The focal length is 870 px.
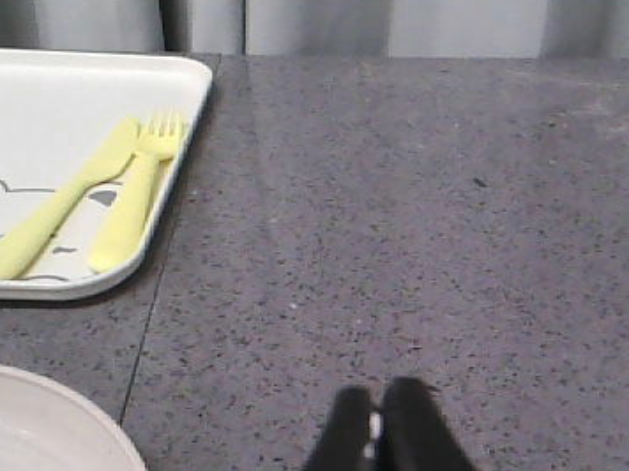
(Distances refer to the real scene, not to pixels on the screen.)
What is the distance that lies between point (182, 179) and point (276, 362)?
165mm

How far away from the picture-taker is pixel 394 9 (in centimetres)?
68.2

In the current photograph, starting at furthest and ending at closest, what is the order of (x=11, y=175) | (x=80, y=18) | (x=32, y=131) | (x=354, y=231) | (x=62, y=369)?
(x=80, y=18), (x=32, y=131), (x=11, y=175), (x=354, y=231), (x=62, y=369)

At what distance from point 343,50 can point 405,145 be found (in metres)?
0.18

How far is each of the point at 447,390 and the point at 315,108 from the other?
0.902 ft

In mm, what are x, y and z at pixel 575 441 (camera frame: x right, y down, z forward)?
(101, 80, 333)

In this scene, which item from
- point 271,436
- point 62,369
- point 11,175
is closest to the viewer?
point 271,436

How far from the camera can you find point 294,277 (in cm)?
42.3

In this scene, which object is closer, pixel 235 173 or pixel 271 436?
pixel 271 436

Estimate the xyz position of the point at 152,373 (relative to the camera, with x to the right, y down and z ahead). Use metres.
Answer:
(-0.067, 0.057, 0.369)

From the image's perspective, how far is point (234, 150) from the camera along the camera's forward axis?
53.0 centimetres

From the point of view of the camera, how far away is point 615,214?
47.2cm

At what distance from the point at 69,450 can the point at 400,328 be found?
149 mm

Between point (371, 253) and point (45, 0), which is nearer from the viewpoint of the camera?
point (371, 253)

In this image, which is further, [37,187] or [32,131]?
[32,131]

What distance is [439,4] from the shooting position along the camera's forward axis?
2.196 ft

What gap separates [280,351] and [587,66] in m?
0.39

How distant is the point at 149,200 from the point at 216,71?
19.8 centimetres

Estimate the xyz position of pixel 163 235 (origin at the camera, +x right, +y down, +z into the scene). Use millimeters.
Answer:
(-77, 0, 453)

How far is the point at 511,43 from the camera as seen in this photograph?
26.33 inches

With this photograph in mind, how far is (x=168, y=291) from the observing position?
41.4cm

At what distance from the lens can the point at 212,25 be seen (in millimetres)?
657

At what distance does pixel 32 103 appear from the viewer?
1.882ft
